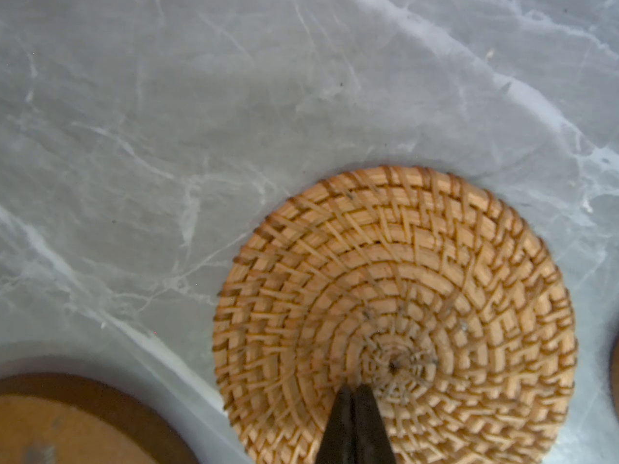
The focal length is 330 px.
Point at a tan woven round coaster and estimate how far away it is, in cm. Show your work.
Location: (394, 283)
Endpoints: (215, 321), (575, 355)
Size in pixels = √((575 − 215)² + (355 − 321)²) = 362 px
Real size ≈ 10.4 cm
Distance = focal length × real size ÷ size in pixels = 330 × 10.4 ÷ 362 = 9.5 cm
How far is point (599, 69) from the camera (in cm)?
9.2
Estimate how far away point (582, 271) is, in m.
0.097
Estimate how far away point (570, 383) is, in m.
0.095
